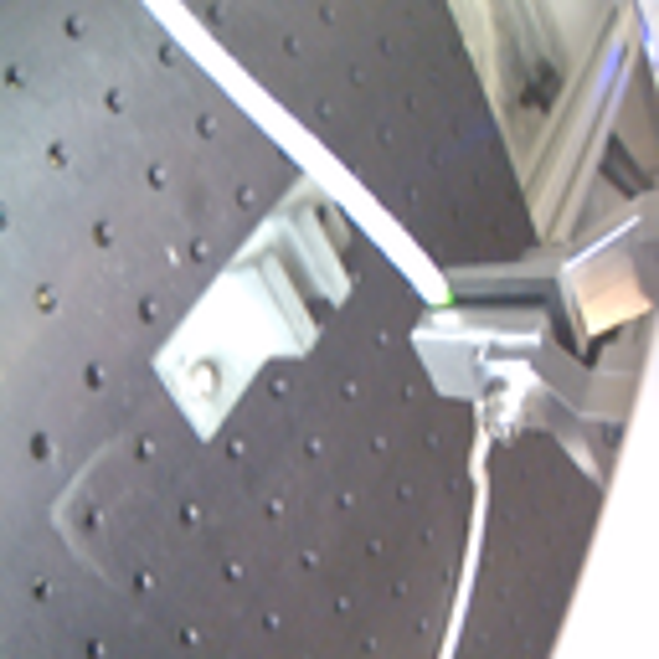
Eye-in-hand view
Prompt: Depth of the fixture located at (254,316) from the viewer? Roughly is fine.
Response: Around 19 cm

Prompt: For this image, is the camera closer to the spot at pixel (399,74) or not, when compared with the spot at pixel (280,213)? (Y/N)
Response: N

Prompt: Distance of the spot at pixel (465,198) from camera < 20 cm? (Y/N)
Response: N

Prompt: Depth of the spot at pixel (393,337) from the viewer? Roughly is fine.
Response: Around 24 cm

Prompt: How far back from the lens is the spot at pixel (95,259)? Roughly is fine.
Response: Around 17 cm

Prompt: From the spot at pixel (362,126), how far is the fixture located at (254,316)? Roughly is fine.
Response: Around 9 cm

